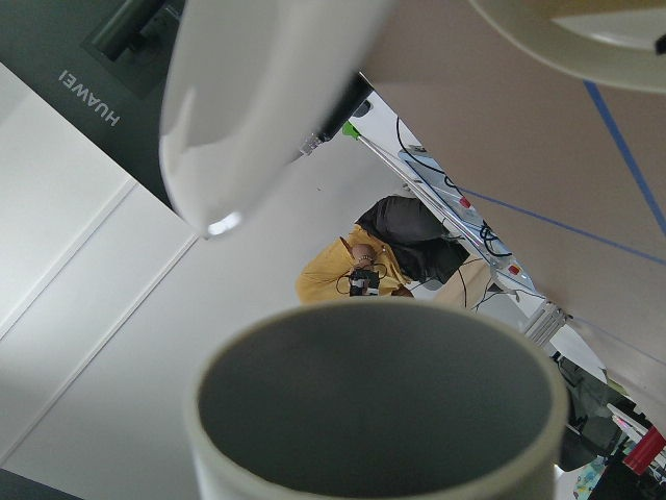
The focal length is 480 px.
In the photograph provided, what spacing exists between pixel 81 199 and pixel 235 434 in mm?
2684

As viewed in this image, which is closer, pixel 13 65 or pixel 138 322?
pixel 13 65

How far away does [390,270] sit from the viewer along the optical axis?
2.126 m

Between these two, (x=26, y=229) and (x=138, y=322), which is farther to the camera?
(x=138, y=322)

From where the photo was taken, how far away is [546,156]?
1.711 ft

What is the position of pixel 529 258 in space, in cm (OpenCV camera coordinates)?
(36.4, 1.9, 90.0)

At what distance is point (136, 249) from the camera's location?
2623 mm

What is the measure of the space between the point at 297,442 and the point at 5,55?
0.796 m

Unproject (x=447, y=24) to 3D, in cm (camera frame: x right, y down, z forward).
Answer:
(10.5, -20.8, 44.6)

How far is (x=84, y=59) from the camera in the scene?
0.715 metres

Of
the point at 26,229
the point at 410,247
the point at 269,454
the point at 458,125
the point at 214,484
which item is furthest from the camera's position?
the point at 26,229

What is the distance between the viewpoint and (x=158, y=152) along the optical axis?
73.5 cm

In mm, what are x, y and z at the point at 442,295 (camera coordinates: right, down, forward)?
(410, 177, 1819)

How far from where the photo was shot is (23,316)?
2.549m

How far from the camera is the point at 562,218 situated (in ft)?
2.063

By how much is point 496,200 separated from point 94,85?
639mm

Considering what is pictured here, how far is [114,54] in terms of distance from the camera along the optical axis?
0.712m

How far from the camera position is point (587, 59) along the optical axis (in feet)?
0.473

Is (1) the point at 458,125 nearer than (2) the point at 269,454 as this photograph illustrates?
No

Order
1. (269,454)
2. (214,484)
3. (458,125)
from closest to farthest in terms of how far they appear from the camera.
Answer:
(214,484)
(269,454)
(458,125)

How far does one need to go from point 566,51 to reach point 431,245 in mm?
1969

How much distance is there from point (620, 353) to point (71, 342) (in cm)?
265.0

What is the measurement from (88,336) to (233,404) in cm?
290.0
